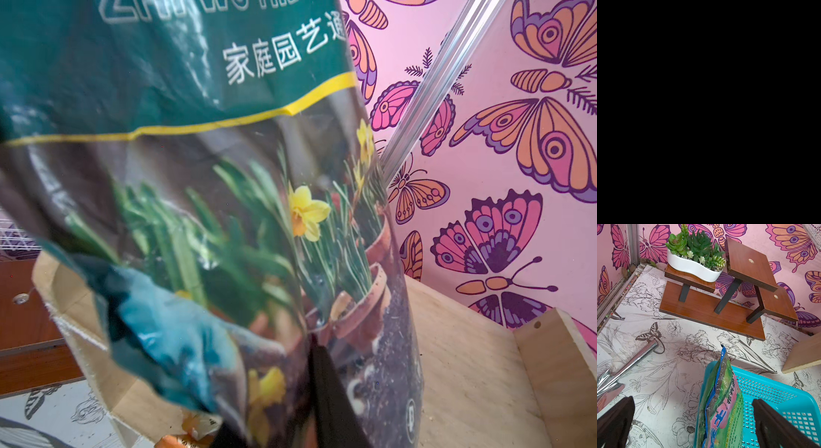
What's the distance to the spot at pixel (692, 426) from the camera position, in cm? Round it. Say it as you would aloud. thirty-three centimetres
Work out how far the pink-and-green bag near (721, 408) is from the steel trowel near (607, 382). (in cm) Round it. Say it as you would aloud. twenty-eight centimetres
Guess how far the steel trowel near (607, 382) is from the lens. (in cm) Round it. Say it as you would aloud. twenty-eight centimetres
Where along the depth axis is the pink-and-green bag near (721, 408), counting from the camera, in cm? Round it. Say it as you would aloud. twenty-one centimetres
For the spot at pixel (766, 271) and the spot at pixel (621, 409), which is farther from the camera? the spot at pixel (766, 271)
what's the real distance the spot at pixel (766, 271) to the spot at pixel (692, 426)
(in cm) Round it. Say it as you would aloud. forty-five centimetres
